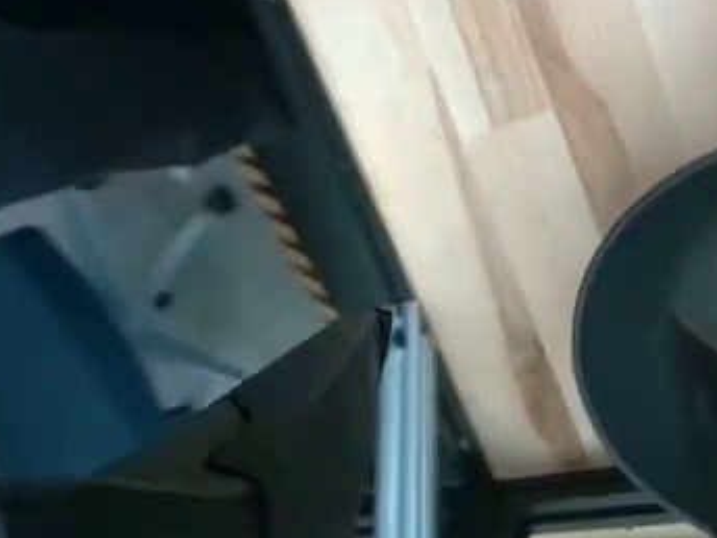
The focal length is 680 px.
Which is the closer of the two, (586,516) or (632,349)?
(632,349)

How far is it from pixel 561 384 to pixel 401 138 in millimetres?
141

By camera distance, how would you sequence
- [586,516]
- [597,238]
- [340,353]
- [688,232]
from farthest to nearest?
[586,516] > [597,238] > [688,232] > [340,353]

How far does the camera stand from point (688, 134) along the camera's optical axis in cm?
24.6

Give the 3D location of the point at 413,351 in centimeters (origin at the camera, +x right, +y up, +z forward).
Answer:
(2.8, -4.0, 33.2)

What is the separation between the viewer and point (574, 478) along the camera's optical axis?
0.335 meters

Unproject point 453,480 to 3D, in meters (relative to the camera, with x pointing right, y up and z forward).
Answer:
(0.051, -0.111, 0.359)

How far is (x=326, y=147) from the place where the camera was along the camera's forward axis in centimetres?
31.7

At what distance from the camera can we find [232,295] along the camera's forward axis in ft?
4.636

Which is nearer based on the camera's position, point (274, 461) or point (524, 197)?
point (274, 461)

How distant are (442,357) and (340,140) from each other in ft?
0.396

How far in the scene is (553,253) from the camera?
0.297 meters

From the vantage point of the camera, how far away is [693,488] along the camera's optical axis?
243 millimetres

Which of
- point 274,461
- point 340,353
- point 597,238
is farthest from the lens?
point 597,238

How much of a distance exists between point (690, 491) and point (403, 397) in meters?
0.136

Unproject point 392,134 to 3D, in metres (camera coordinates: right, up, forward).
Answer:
(0.017, 0.062, 0.312)

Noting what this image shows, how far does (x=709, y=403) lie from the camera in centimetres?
8.4

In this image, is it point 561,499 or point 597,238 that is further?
point 561,499

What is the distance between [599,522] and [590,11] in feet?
0.786

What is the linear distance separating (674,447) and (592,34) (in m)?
0.164

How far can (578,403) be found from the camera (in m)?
0.321

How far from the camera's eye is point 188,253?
142.1 centimetres

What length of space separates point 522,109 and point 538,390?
5.51 inches
